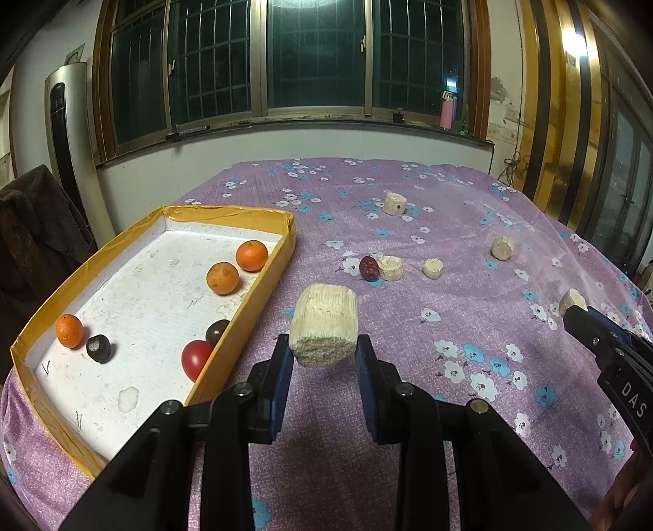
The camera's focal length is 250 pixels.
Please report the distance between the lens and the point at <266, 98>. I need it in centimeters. 113.9 centimeters
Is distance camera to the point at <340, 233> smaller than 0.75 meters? Yes
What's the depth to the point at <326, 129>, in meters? 1.151 meters
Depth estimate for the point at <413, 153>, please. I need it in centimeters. 119.1 centimeters
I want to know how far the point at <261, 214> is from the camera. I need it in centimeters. 29.6 centimeters
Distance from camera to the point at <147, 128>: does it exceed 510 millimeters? Yes
